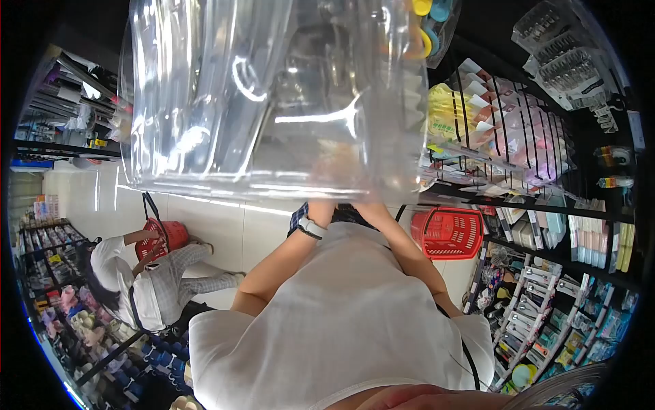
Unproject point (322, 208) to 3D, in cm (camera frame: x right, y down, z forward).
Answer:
(-1.5, 0.9, 36.9)

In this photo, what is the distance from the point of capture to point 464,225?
1361 millimetres

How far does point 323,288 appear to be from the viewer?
262mm

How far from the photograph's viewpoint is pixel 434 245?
4.346 ft

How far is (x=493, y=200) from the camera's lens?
1111 millimetres

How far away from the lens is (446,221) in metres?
1.487

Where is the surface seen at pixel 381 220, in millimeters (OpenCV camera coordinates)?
(102, 35, 416)

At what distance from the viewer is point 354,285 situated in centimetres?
26.7

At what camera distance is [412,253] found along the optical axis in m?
0.405

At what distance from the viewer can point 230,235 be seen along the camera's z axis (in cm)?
151.0

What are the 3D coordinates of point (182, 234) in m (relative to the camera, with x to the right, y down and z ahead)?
(-1.144, 0.238, 1.311)

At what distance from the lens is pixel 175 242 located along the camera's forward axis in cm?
120.0
